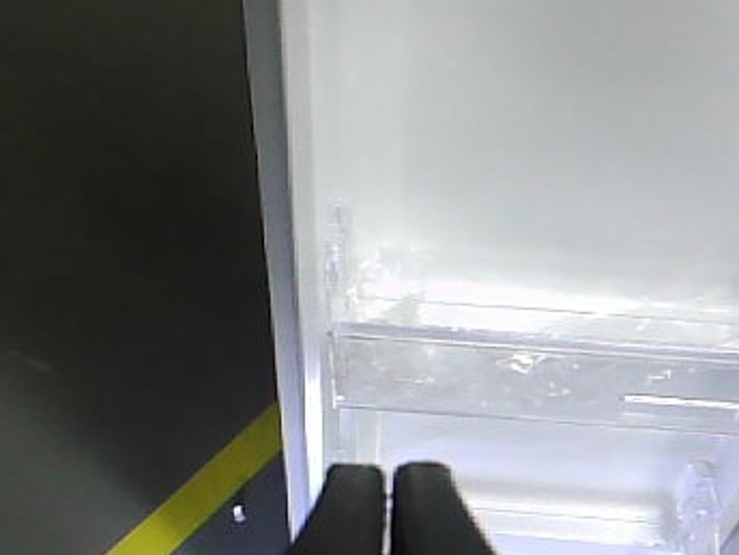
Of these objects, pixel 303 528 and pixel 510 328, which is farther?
pixel 510 328

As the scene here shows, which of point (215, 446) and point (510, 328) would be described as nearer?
point (510, 328)

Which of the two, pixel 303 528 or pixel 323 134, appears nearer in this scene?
pixel 303 528

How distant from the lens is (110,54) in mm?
1650

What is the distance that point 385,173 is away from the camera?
52.1 centimetres

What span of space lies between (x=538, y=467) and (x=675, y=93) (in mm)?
351

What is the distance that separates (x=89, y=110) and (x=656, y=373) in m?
1.252

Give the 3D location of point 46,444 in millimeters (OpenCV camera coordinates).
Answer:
(-393, 204, 1311)

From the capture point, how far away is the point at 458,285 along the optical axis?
1.910ft

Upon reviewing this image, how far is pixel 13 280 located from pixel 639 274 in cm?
112.9

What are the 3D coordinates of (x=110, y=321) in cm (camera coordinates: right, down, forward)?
(-34.7, 6.0, 144.1)

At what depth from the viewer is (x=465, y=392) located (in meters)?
0.537

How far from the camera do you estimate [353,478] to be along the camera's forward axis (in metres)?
0.111

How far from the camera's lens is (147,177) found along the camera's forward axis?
1.601 meters

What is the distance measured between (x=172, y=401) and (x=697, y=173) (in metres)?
0.948

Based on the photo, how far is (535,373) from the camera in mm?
525

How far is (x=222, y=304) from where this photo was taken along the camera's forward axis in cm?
143.5

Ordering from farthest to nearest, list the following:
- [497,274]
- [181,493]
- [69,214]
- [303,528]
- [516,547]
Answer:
[69,214], [181,493], [516,547], [497,274], [303,528]

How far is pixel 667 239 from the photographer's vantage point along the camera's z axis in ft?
1.794

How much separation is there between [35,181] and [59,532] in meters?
0.530

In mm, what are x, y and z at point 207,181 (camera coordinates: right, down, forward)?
(-244, -145, 1615)

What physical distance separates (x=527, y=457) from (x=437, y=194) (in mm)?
275

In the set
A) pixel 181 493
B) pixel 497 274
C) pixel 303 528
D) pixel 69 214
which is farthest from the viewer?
pixel 69 214
